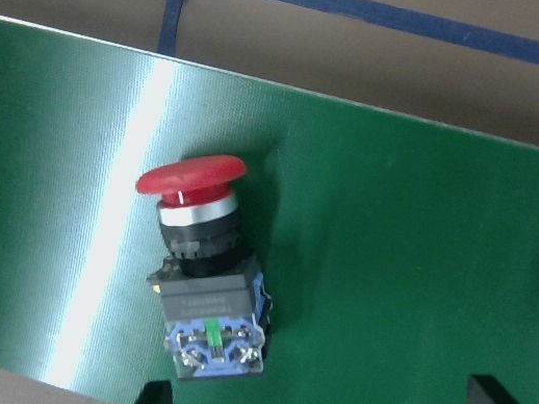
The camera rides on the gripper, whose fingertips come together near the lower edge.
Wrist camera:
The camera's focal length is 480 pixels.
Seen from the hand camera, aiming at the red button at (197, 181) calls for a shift up.
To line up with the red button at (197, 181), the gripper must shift left.
